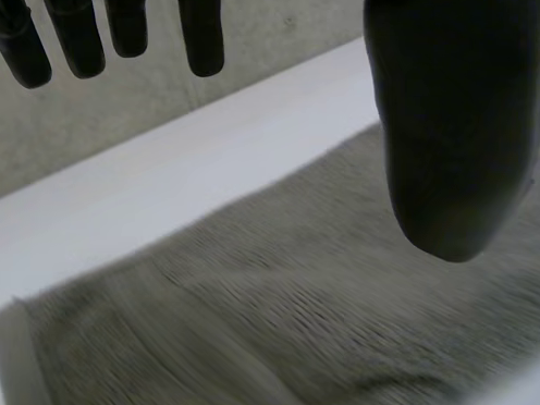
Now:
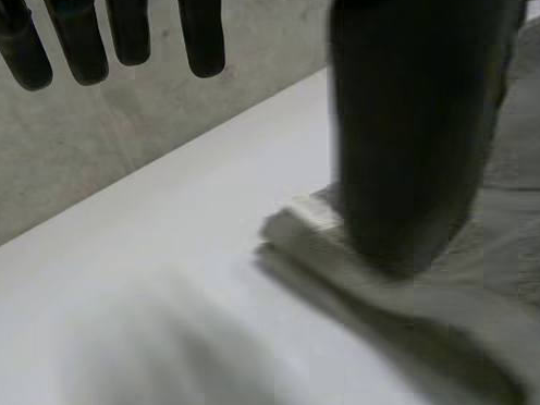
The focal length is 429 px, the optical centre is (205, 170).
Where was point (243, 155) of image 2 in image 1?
[313, 99]
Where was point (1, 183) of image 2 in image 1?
[76, 105]
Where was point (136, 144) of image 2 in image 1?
[202, 82]
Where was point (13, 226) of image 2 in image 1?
[83, 149]
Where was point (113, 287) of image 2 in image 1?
[209, 201]
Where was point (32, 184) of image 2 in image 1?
[104, 110]
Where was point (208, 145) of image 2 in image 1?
[272, 90]
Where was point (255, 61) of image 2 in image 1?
[318, 14]
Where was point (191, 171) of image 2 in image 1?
[260, 110]
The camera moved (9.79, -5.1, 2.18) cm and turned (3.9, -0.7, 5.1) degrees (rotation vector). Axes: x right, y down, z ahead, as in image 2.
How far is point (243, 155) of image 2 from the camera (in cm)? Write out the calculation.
In image 1: (313, 99)
Lens distortion: small
With the camera's turn undone = (313, 99) rotated by (-3.9, 0.7, -5.1) degrees = (312, 119)
Disparity in x = 312 - 243 = 69 px
Pixels from centre = 312 - 205 = 107 px
Depth = (focal length * move right - pixels from centre * move ahead) / disparity = (429 * 9.79 - 107 * 2.18) / 69 = (4199.91 - 233.26) / 69 = 3966.65 / 69 = 57.5 cm
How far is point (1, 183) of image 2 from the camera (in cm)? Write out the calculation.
In image 1: (76, 105)
Lens distortion: small
With the camera's turn undone = (76, 105) rotated by (-3.9, 0.7, -5.1) degrees = (79, 146)
Disparity in x = 79 - 1 = 78 px
Pixels from centre = 79 - 205 = -126 px
Depth = (focal length * move right - pixels from centre * move ahead) / disparity = (429 * 9.79 - (-126) * 2.18) / 78 = (4199.91 - (-274.68)) / 78 = 4474.59 / 78 = 57.4 cm
